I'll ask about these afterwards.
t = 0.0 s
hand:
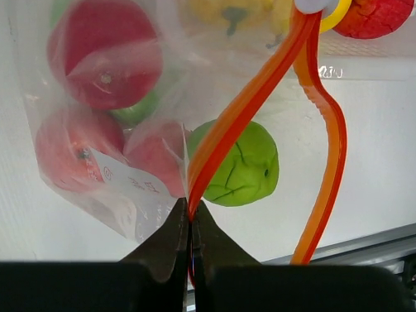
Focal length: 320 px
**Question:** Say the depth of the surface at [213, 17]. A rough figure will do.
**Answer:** 27 cm.

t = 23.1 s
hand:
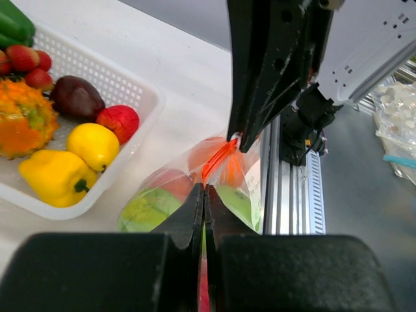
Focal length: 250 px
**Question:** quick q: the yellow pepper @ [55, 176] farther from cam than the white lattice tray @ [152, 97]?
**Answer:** No.

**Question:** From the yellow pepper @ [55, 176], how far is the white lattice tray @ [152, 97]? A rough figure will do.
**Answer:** 19 cm.

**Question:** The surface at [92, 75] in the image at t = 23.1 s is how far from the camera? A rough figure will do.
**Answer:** 44 cm.

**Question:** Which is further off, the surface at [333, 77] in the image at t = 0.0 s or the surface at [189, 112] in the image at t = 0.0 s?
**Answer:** The surface at [189, 112] in the image at t = 0.0 s.

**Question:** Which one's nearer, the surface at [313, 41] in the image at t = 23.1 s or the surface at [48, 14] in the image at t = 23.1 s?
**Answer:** The surface at [313, 41] in the image at t = 23.1 s.

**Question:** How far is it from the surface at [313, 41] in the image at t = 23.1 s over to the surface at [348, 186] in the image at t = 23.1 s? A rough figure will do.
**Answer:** 54 cm.

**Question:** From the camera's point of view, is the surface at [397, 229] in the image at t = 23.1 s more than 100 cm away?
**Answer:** No.

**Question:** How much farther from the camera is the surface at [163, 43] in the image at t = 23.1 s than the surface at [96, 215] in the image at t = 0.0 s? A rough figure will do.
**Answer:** 32 cm.

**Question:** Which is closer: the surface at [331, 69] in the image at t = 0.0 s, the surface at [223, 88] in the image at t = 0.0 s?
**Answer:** The surface at [331, 69] in the image at t = 0.0 s.

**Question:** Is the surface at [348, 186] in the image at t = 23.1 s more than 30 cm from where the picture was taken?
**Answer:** Yes.

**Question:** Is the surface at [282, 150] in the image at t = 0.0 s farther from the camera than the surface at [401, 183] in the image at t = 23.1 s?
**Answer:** No.

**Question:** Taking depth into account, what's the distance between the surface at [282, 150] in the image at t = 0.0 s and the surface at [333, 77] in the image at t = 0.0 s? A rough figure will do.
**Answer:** 14 cm.

